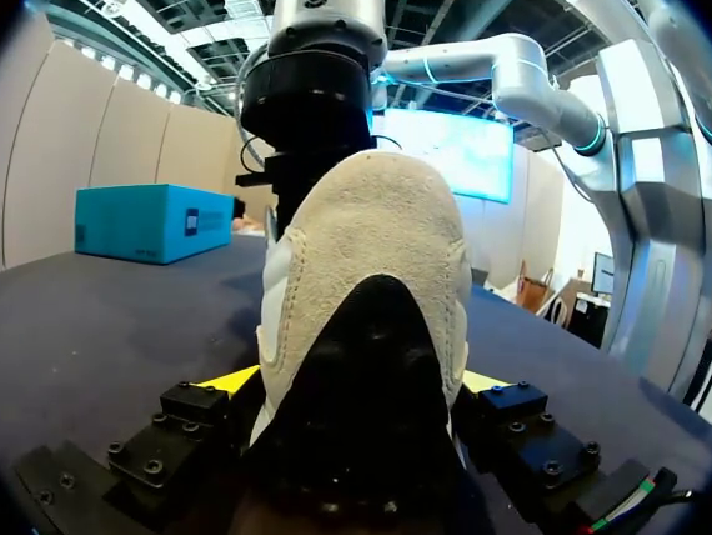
What's the depth to point (436, 140)? In m, please. about 1.80 m
ok so point (294, 301) and point (560, 258), which one is further away from the camera in this shot point (560, 258)
Looking at this photo, would you say point (154, 408) is nearer to the camera than point (492, 228)? yes
How much distance separates the camera from point (553, 243)? In m, please. about 2.31 m
